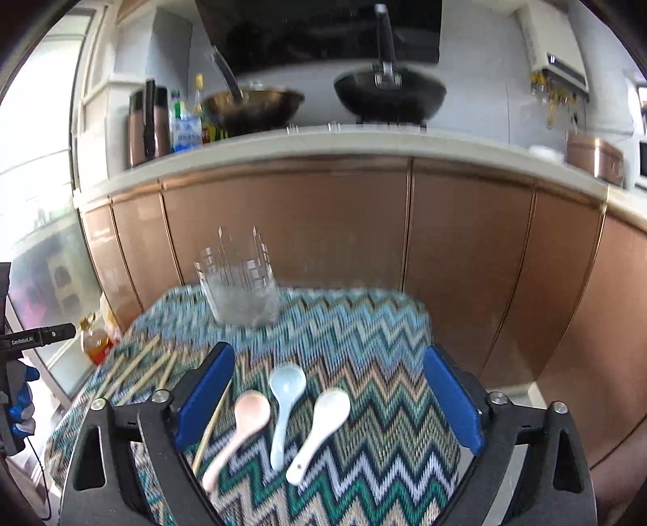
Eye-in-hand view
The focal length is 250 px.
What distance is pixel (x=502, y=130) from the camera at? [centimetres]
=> I'd estimate 76 centimetres.
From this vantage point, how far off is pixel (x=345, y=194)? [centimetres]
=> 45 centimetres.
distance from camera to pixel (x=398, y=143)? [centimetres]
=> It's roughly 39 centimetres from the lens.
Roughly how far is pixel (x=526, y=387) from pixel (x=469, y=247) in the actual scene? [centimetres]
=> They're about 70 centimetres apart.
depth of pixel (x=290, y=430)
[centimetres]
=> 26 centimetres.
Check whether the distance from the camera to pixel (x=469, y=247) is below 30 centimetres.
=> Nope.
